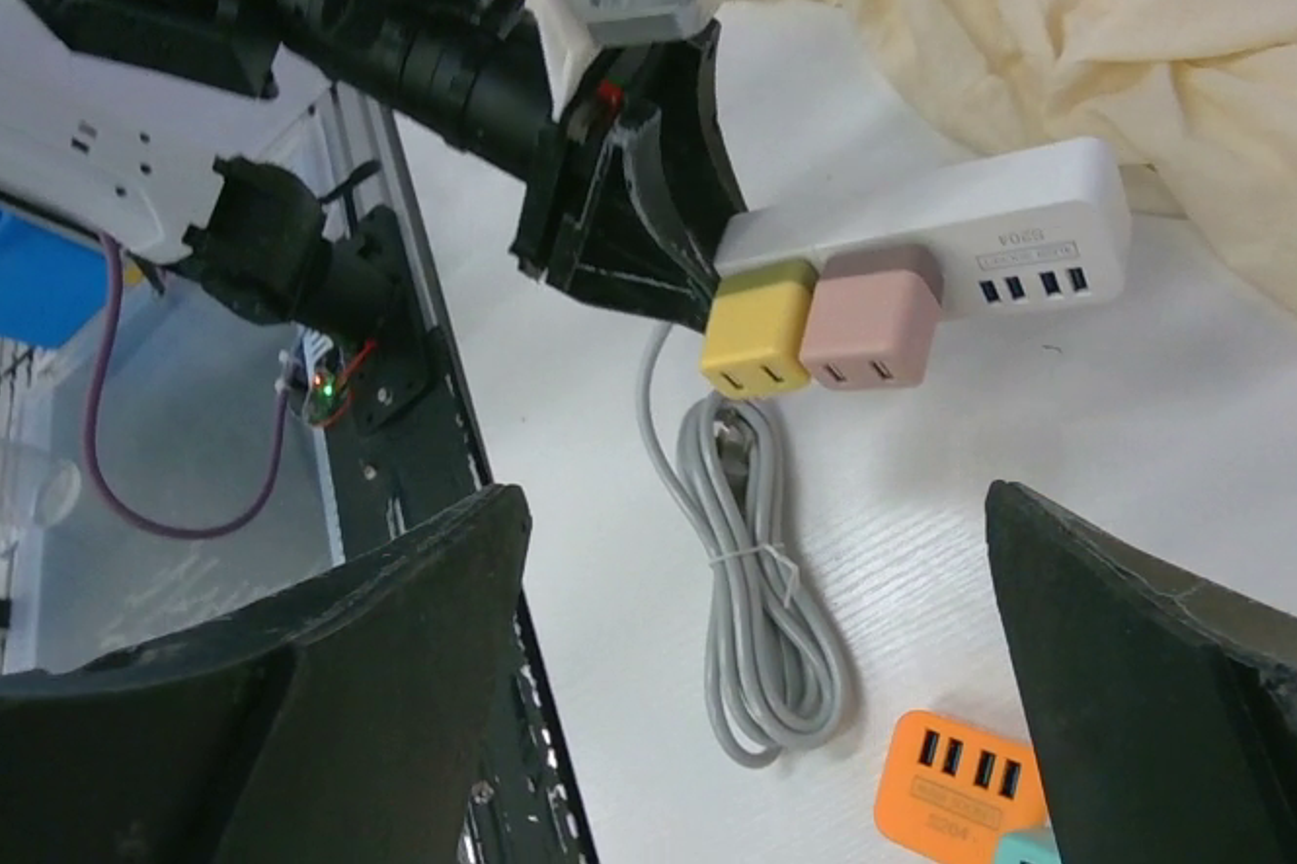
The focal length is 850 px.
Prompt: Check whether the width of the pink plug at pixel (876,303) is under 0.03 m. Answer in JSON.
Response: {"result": false}

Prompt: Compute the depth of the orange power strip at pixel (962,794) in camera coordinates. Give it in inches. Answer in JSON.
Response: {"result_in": 12.0}

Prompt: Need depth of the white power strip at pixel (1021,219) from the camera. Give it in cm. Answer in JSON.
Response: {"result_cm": 27.1}

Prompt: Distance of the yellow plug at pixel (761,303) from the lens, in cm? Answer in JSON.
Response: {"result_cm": 31.2}

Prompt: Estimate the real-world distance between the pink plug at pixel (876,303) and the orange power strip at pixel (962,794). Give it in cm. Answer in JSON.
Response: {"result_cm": 18.0}

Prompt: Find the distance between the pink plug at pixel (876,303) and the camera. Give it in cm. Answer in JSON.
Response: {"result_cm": 28.3}

